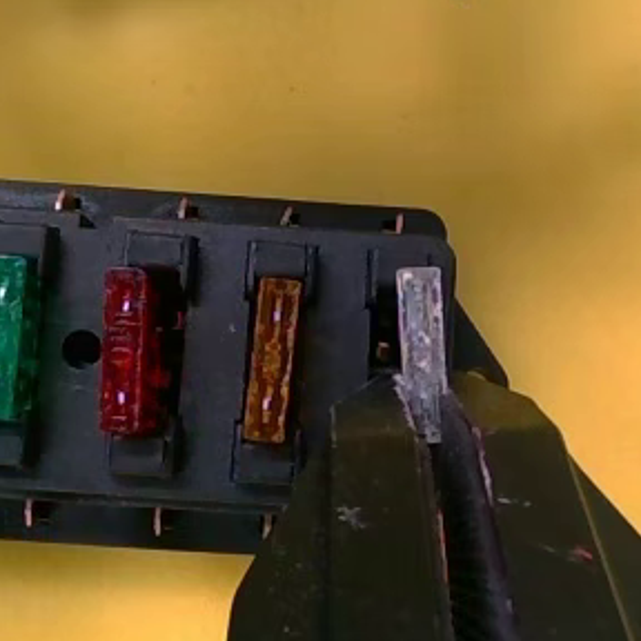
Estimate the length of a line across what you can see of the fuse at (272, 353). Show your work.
Real size: about 2.0 cm
Opposite edges: (264, 440), (280, 279)
Apparent size = sqrt((280 - 264)^2 + (440 - 279)^2) = 162 px
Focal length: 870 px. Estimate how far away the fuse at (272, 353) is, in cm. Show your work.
Distance from the camera = focal length * real size / apparent size = 870 * 2.0 / 162 = 10.7 cm
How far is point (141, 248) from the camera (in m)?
0.109
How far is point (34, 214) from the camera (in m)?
0.113
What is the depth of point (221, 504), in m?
0.108
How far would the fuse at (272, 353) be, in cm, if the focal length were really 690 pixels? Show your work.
Distance from the camera = focal length * real size / apparent size = 690 * 2.0 / 162 = 8.5 cm
